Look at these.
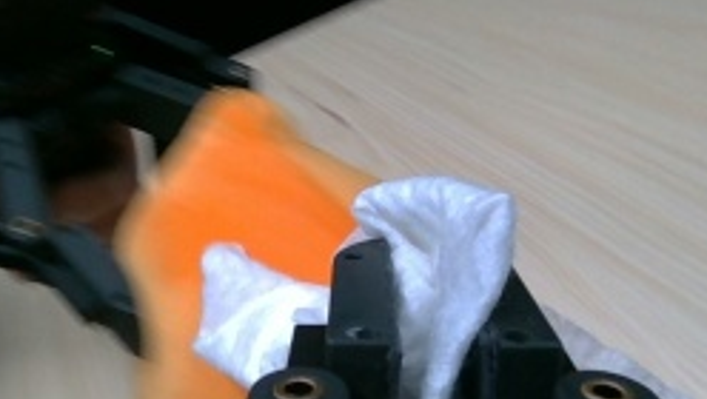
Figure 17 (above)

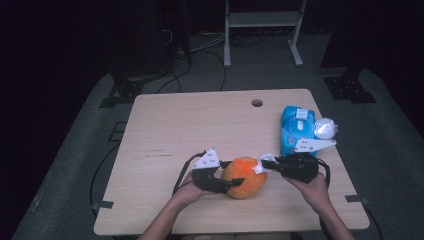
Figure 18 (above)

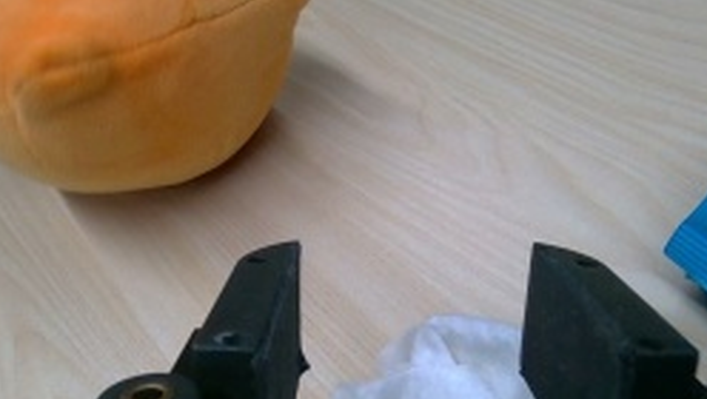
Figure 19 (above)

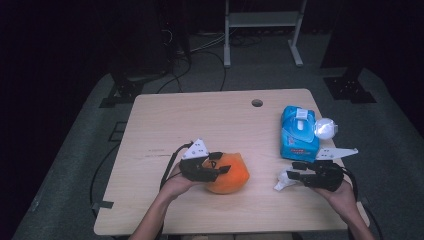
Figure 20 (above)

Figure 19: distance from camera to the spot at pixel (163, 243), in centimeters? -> around 23.9 cm
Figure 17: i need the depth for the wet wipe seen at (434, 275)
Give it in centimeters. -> around 9.3 cm
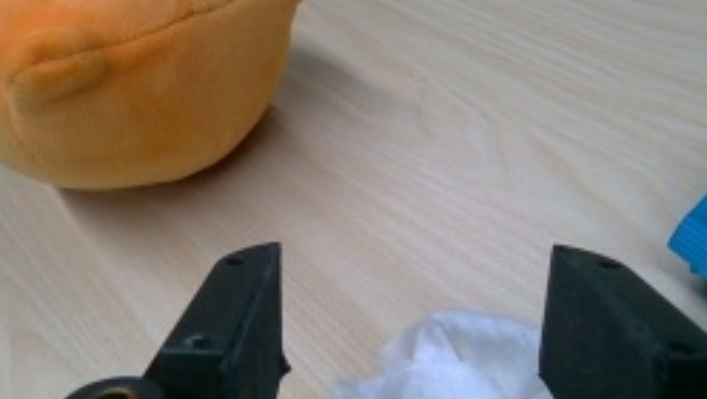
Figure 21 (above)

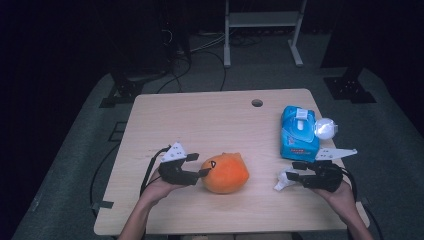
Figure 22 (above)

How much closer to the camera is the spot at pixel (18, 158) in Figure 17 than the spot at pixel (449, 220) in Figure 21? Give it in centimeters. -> 3.3 cm
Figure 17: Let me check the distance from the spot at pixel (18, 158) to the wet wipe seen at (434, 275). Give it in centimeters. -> around 14.4 cm
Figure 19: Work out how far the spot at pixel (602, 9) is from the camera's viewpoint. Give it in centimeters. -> around 28.4 cm
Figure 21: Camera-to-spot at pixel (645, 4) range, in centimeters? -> around 27.5 cm
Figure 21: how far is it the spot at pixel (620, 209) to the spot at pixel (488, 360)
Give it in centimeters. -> around 8.7 cm
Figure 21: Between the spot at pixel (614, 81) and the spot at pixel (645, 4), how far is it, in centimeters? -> around 5.4 cm
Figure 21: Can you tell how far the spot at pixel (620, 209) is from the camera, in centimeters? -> around 20.4 cm
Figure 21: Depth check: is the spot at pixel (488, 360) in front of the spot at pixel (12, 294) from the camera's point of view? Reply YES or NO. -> YES
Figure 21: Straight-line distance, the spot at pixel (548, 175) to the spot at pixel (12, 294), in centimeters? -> around 20.5 cm
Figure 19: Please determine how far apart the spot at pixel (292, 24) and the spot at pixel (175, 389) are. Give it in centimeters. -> around 18.7 cm
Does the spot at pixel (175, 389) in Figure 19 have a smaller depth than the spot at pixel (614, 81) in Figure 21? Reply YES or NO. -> YES
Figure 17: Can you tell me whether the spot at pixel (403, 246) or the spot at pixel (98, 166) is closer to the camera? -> the spot at pixel (403, 246)
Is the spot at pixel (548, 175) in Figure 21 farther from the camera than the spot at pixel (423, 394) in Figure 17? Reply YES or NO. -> YES
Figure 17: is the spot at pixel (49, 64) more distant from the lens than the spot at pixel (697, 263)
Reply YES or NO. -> NO
